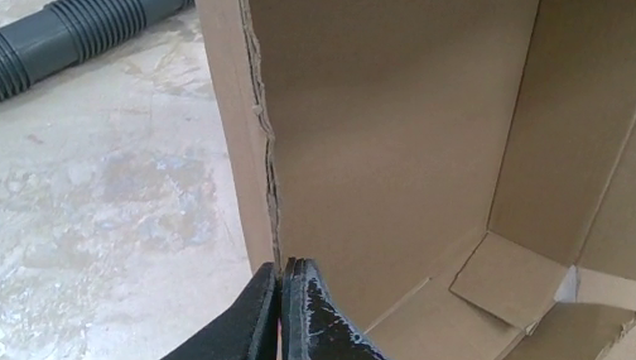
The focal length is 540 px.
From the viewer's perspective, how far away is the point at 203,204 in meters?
0.359

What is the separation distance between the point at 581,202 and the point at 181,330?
23.8cm

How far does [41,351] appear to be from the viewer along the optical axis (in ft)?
0.951

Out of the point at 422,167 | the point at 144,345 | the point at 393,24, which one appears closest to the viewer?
the point at 393,24

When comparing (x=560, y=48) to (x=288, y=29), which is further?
(x=560, y=48)

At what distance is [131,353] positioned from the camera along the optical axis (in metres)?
0.296

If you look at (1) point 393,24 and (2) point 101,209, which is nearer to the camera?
(1) point 393,24

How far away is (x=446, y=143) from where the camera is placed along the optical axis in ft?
0.873

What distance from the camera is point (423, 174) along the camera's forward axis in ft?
0.880

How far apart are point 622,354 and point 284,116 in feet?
0.892

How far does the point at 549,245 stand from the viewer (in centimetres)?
33.7

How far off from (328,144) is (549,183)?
0.160 m

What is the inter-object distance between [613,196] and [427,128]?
12.4 centimetres

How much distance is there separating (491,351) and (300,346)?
260 millimetres

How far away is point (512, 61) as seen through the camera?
26.3 centimetres

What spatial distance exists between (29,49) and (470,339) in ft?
1.132

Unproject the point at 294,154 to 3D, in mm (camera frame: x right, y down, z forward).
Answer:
(-9, -9, 203)

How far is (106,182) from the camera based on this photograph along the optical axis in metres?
0.358

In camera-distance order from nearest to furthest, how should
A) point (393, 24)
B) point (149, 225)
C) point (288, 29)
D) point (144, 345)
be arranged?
1. point (288, 29)
2. point (393, 24)
3. point (144, 345)
4. point (149, 225)

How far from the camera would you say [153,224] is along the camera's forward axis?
1.133 feet

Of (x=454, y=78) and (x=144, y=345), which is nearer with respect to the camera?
(x=454, y=78)

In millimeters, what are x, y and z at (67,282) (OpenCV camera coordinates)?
(-146, 59, 315)

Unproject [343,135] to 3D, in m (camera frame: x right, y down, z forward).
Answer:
(0.010, -0.018, 0.216)
